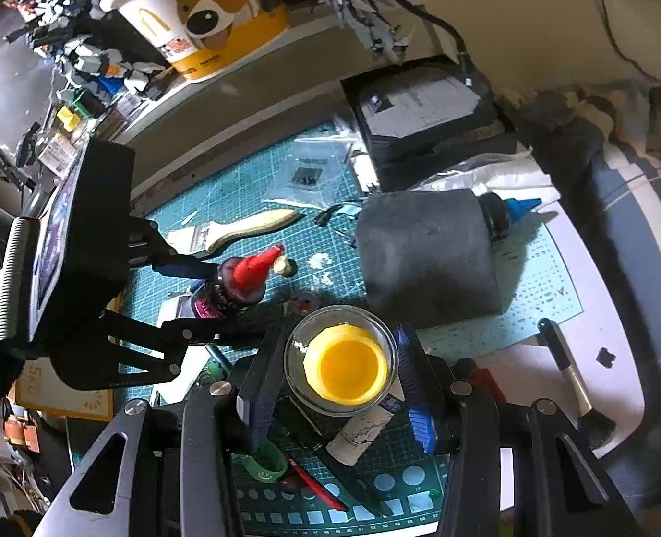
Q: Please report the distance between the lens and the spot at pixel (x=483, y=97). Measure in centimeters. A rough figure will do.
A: Looks like 21 cm.
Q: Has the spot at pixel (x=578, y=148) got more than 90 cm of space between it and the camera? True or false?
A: false
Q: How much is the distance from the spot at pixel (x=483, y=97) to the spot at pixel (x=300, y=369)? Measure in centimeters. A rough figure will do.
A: The distance is about 26 cm.
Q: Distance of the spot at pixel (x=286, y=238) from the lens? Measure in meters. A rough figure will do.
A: Around 0.30 m.
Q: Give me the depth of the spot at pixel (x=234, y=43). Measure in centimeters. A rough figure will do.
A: Its depth is about 20 cm.
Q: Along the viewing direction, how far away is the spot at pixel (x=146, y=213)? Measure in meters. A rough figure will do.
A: Roughly 0.42 m.
